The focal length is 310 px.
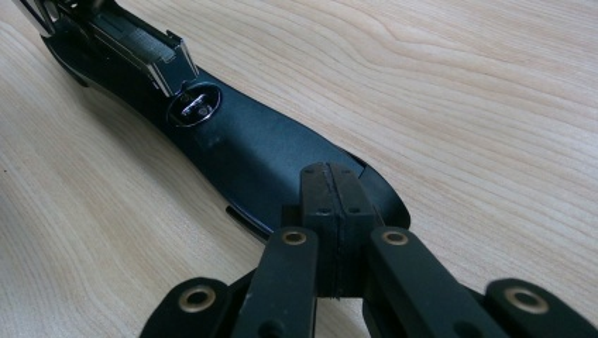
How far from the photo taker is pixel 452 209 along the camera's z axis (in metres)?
0.12

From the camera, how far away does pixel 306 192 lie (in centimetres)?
7.3

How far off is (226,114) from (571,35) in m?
0.19

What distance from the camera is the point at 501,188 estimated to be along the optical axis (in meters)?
0.13

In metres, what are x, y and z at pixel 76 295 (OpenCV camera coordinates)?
(-0.089, 0.051, 0.122)

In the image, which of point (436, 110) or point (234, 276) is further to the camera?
point (436, 110)

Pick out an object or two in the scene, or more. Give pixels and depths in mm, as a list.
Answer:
- metal staple channel (133, 42): 128 mm

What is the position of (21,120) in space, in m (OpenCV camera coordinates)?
(-0.159, -0.028, 0.175)

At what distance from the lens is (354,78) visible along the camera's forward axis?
0.545 ft

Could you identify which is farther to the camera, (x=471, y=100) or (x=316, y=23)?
(x=316, y=23)

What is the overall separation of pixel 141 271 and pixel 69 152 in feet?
0.27

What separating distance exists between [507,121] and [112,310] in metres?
0.19

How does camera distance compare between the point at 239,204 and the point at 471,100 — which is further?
the point at 471,100

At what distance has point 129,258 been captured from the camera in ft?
0.42

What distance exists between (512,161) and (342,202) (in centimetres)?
10.6

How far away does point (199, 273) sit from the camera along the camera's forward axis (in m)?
0.12

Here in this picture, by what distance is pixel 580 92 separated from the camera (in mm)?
147

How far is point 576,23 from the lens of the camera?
0.559 ft
